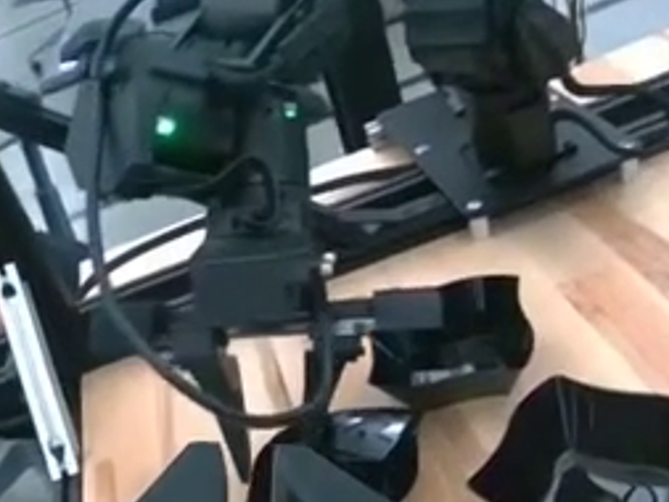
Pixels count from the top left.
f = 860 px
### Measured from the camera, is pixel (561, 392) farther than pixel (638, 313)? Return a boolean.
false

### Of pixel (130, 286) and pixel (532, 302), which sits deeper in the scene?
pixel (130, 286)

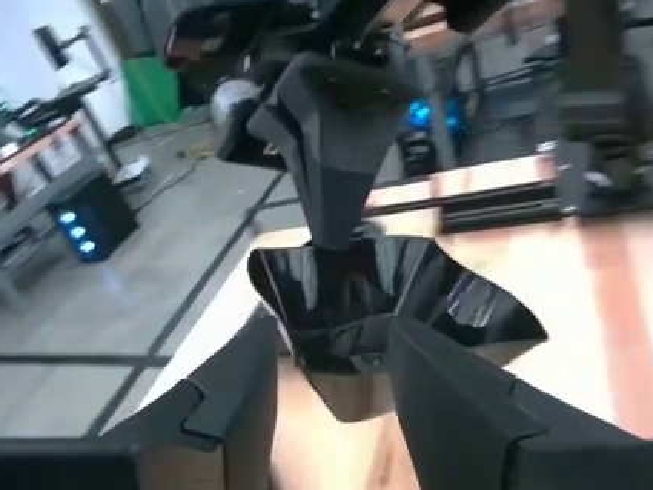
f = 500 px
### Measured from the camera, is pixel (426, 151) farther than pixel (583, 201)? Return a boolean.
true

### Of pixel (278, 189) and pixel (335, 108), which sits deeper in the scene?
pixel (278, 189)

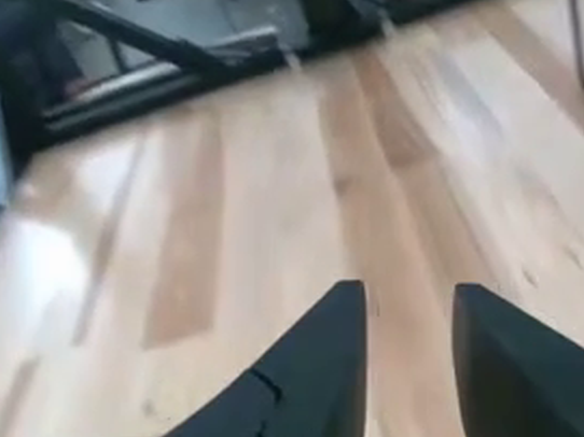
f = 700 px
### Measured from the camera, is pixel (324, 108) farther than pixel (95, 24)? Return a boolean.
false

### Of pixel (386, 317) and pixel (490, 351), which sits deeper in the scene?
pixel (386, 317)

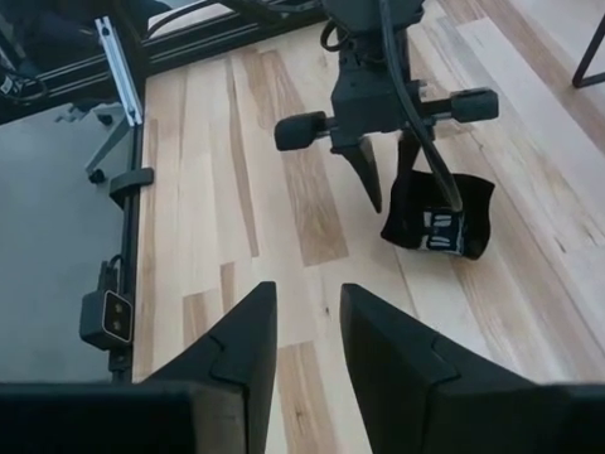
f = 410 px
### Measured from the camera, is pixel (56, 164) farther than pixel (441, 141)? Return a boolean.
true

### Of pixel (73, 167) and pixel (443, 42), which sits deeper in the scene?
pixel (73, 167)

